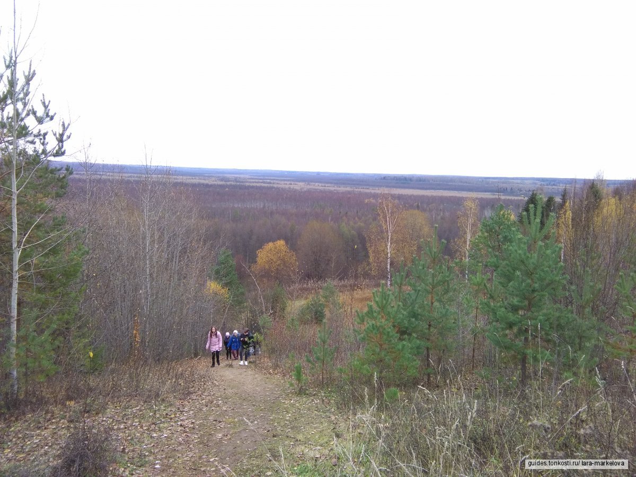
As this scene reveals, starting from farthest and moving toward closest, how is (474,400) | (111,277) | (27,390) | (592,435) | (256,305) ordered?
(256,305) > (111,277) > (27,390) > (474,400) > (592,435)

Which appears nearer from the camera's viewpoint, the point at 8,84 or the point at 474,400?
the point at 474,400

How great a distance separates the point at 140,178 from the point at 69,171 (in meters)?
6.32

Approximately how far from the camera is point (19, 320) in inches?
349

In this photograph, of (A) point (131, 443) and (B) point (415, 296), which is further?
(B) point (415, 296)

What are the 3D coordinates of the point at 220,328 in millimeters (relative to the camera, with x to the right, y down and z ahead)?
(-5512, 5091, 24156)

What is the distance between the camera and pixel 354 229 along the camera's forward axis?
2389 inches

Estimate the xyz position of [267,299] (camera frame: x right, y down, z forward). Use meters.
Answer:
(-3.10, 3.79, 26.38)

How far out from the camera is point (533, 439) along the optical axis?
339 centimetres

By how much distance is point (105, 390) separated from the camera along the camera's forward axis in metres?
8.70

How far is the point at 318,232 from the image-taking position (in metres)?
54.5

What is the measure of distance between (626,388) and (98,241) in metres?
16.2

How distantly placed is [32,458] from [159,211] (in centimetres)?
1311

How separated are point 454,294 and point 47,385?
885 centimetres

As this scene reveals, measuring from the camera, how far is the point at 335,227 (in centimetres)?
6062

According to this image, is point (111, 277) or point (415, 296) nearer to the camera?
point (415, 296)

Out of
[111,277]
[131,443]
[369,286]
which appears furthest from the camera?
[369,286]

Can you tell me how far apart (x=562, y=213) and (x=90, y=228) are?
15.3m

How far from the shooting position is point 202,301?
2048 cm

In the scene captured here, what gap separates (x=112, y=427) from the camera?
6.95m

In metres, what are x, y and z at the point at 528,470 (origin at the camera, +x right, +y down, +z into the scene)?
(1.59, 1.74, 3.21)

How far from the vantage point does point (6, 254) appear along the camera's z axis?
865cm

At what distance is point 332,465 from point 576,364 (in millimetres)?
4725
